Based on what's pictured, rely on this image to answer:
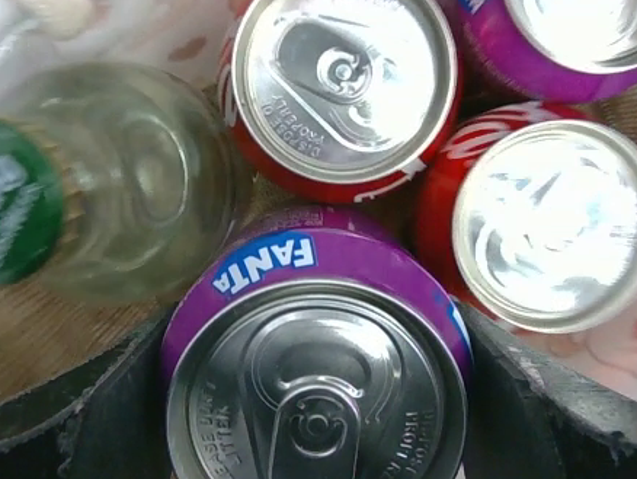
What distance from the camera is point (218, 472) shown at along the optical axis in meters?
0.105

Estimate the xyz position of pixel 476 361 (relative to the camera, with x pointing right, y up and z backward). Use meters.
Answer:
(0.031, -0.024, -0.110)

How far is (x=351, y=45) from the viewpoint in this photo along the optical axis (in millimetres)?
138

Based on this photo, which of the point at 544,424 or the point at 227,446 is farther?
the point at 227,446

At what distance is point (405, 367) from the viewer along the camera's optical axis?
10.3 cm

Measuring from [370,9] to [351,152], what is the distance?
0.114 ft

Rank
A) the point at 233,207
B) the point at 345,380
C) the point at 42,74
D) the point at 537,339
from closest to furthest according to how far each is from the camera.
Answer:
the point at 345,380 → the point at 42,74 → the point at 233,207 → the point at 537,339

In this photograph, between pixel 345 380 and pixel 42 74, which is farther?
pixel 42 74

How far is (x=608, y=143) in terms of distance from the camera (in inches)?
5.53

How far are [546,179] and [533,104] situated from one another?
0.077ft

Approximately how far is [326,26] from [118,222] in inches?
2.68

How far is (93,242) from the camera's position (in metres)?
0.109

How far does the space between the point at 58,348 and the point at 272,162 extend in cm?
7.0

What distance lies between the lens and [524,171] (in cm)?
14.2

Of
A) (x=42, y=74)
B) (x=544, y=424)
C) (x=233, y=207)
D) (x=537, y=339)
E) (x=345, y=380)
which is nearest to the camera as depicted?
(x=544, y=424)

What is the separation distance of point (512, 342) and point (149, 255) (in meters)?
0.079

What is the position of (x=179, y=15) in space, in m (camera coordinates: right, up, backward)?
(-0.040, 0.064, -0.161)

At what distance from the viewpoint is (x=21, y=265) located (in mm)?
91

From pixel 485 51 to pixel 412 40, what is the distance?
0.026 metres

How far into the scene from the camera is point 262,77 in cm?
13.9

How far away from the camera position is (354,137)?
0.141 metres

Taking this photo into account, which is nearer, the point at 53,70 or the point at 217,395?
the point at 217,395

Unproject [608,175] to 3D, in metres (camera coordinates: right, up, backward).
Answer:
(0.073, 0.016, -0.141)
